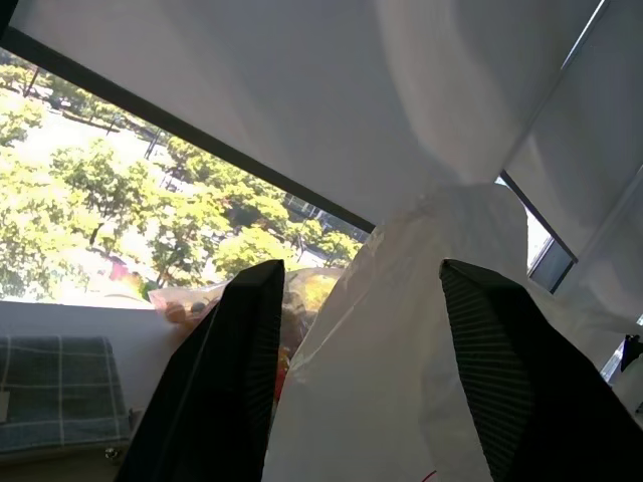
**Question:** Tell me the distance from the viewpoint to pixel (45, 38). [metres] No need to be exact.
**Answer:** 0.54

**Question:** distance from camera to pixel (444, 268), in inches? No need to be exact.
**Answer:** 4

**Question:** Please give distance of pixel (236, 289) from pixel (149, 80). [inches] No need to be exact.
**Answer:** 27

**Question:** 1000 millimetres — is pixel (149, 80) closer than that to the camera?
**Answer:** Yes.

